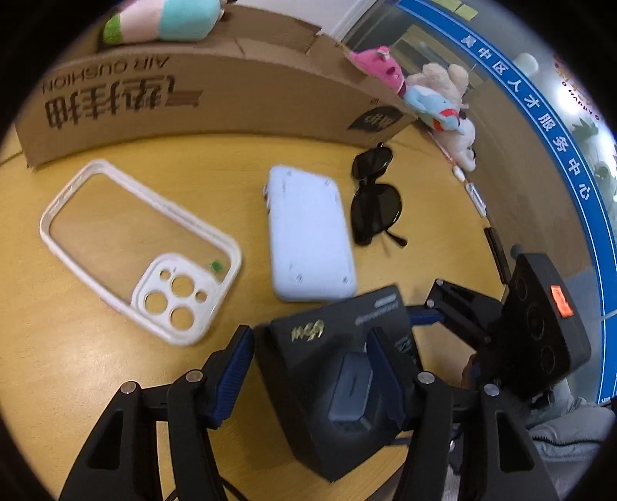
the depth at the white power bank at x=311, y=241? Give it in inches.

~6.2 inches

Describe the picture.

A wide-angle view shows black robot grippers over a wooden table holding a black box and several small items, with a cardboard box behind them.

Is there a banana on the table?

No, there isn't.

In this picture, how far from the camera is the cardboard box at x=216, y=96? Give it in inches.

~5.1 inches

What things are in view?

A phone case frame, a white rounded device, sunglasses, a black box, a cardboard box, plush toys, pens and robot grippers are in view.

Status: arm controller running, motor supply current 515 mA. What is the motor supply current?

515 mA

